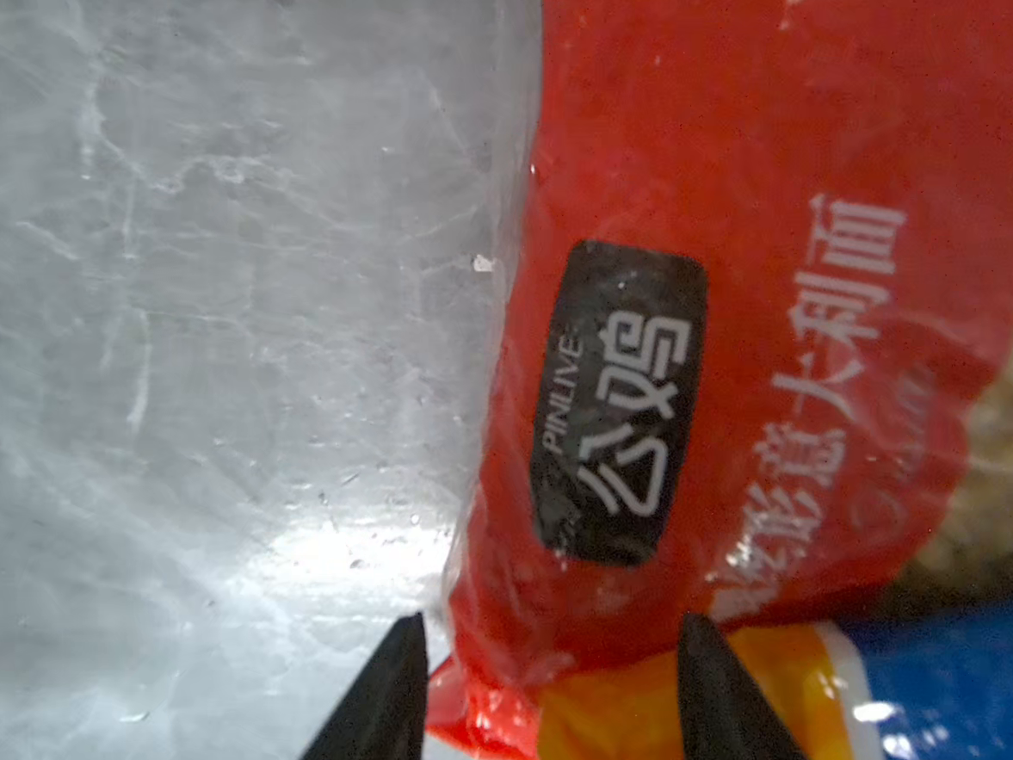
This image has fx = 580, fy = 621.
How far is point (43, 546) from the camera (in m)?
0.143
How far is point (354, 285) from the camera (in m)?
0.138
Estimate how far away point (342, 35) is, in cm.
13.3
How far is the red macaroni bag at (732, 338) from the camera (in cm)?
9.2
